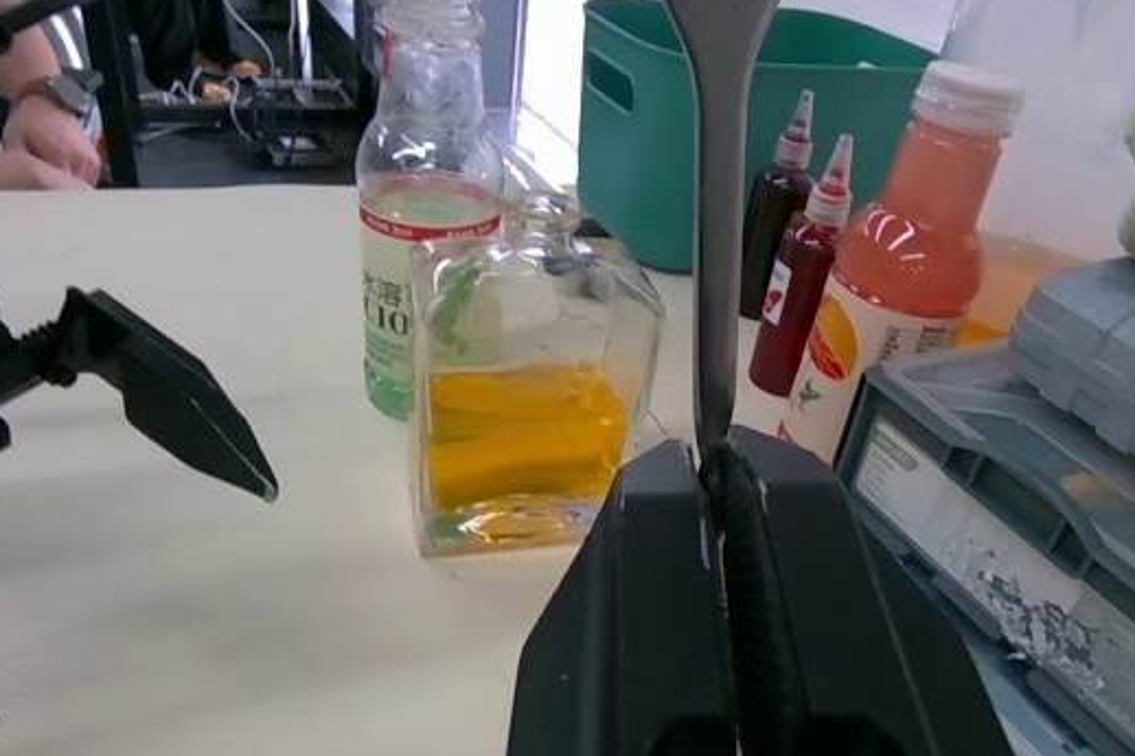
**What does the white cap located at [969, 99] measure across (cm)?**
3.9 cm

**What distance is the small red-filled dropper bottle located at [809, 237] from the camera at (cm)?**
45.0 cm

**How far back from the lens is the white cap located at [969, 99] (cm)?**
32.6 cm

**Guess how far the juice bottle located at [908, 270] is from the lens. (in cm)**
35.4 cm

